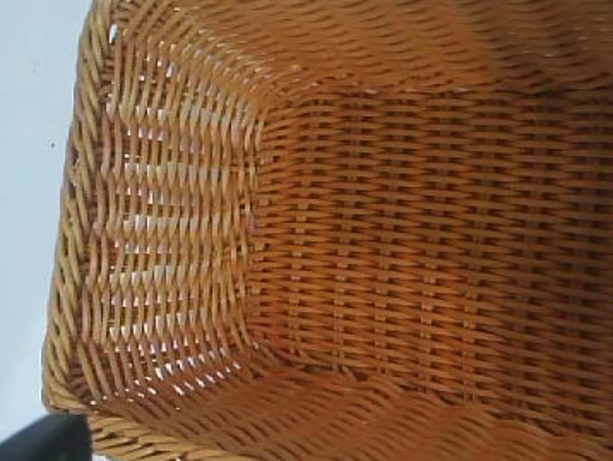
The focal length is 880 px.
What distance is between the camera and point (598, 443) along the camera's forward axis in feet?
0.917

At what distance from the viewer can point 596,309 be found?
288 millimetres

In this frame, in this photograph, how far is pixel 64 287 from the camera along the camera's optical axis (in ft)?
1.079

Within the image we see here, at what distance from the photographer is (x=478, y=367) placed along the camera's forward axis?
0.313 metres

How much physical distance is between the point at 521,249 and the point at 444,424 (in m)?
0.067

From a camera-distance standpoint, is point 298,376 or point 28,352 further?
point 28,352

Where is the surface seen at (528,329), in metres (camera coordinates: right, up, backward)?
(0.078, -0.035, -0.303)

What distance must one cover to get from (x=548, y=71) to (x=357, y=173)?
93mm

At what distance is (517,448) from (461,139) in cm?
11.4

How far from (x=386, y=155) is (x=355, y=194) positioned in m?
0.021

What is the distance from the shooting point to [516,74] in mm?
302

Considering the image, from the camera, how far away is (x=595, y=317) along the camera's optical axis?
0.288m

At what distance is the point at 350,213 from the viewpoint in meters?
0.357

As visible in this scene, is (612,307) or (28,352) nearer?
(612,307)

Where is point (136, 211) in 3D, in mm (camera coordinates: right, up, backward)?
(-63, 7, -341)

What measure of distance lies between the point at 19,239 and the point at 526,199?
0.998 feet

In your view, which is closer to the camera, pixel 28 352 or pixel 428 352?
pixel 428 352

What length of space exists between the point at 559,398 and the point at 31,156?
0.326 metres

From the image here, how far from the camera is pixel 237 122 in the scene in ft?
1.229

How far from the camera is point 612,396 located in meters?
0.280

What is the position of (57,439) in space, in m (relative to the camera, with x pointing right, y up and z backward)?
(-0.030, -0.026, -0.112)
